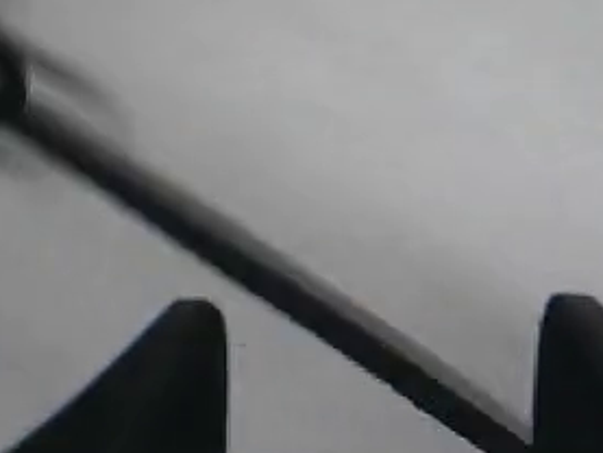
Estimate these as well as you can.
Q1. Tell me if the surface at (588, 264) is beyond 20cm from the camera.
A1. Yes.

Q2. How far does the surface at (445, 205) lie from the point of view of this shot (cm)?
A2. 27.9cm.

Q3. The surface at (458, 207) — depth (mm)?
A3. 278mm.

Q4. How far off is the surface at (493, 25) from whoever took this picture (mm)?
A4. 278mm.

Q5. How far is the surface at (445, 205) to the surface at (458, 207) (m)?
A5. 0.003m.

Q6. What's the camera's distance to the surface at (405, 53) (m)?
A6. 0.284m.

